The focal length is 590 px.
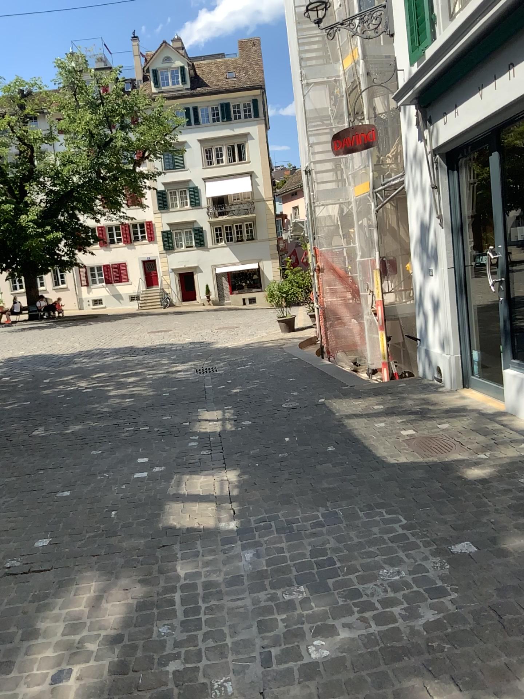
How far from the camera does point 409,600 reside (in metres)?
2.45

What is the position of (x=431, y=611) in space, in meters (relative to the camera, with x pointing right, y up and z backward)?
(0.68, -1.06, -2.36)

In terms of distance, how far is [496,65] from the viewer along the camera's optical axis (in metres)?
4.49

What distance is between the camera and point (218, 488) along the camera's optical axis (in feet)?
13.5

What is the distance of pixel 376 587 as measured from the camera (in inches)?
102

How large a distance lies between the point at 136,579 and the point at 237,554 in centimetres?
53

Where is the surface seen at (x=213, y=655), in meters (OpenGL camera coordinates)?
(-0.19, -1.19, -2.27)

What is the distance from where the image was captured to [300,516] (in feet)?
11.4

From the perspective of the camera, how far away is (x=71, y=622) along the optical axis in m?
2.57

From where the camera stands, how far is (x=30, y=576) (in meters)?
3.04

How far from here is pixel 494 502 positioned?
3277 millimetres

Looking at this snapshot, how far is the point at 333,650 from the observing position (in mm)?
2215

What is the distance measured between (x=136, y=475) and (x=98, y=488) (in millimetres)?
335

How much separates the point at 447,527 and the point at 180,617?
1.44 metres

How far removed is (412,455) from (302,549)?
1.51 meters

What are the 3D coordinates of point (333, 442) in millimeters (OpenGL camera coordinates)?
(581, -788, -4867)
